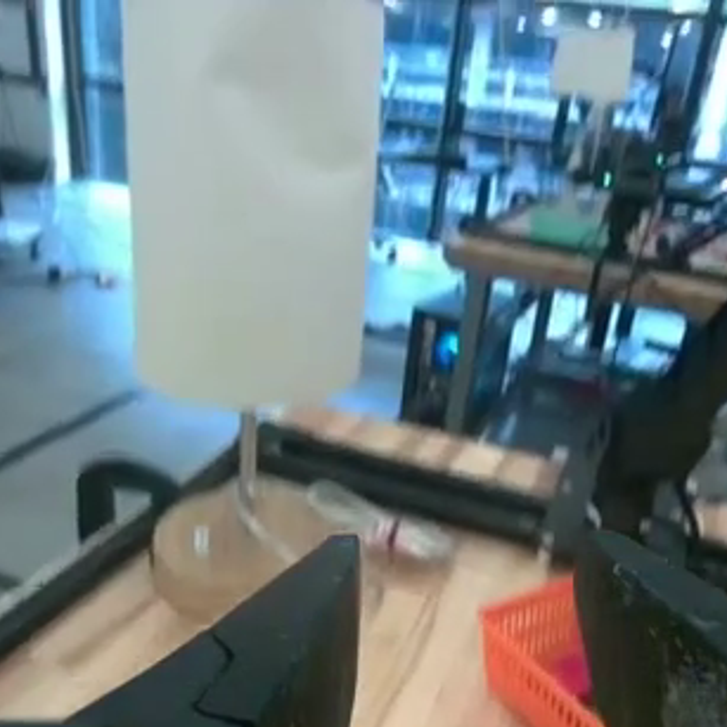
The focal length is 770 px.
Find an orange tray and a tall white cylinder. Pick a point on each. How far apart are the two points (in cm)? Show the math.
Orange tray: at (531, 635), depth ≈ 54.0 cm
Tall white cylinder: at (252, 72), depth ≈ 41.8 cm
Gap in the image plane ≈ 38.1 cm
Depth gap = 54.0 - 41.8 = 12.2 cm
Total distance = √(gap in the image plane² + depth gap²) = √(38.1² + 12.2²) = 40.0 cm
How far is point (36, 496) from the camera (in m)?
2.277
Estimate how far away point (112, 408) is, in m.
2.872
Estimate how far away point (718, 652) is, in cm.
6.9
